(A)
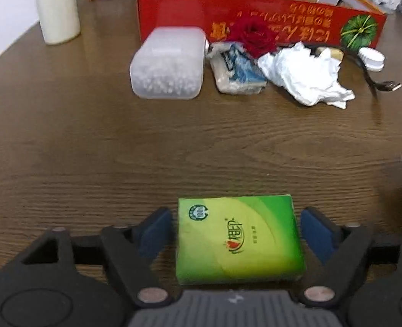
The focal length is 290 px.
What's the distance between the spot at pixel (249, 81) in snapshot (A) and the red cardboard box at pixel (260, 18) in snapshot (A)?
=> 0.093 m
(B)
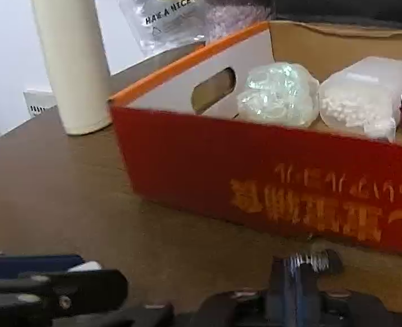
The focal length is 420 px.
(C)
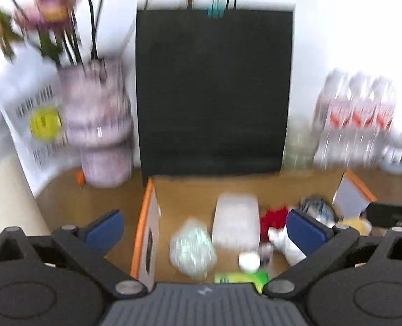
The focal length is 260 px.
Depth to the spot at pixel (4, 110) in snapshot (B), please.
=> 1.455 m
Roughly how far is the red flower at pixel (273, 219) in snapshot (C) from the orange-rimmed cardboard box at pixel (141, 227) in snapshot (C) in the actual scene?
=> 0.171 m
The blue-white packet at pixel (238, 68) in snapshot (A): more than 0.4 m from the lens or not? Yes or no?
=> No
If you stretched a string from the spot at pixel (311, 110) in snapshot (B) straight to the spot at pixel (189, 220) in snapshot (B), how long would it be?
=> 0.130 m
